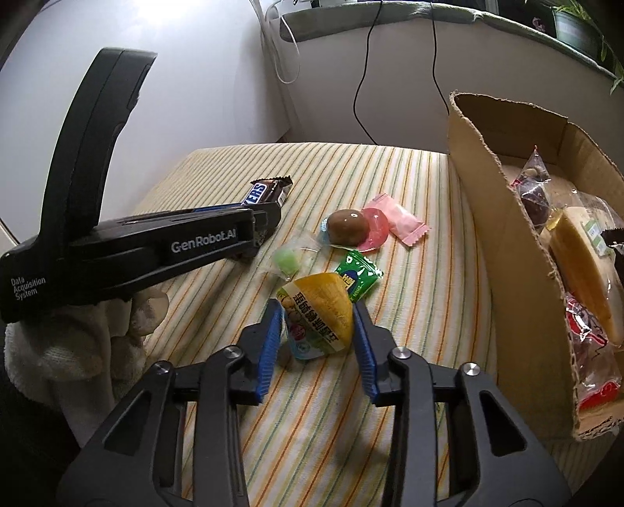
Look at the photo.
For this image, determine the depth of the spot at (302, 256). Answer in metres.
0.145 metres.
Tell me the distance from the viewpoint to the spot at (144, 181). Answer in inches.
11.5 inches.
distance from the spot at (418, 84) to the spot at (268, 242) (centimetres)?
45.3 centimetres.
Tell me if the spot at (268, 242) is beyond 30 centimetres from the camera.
No.
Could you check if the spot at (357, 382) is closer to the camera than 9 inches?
Yes.
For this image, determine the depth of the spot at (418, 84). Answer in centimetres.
37.2 centimetres.
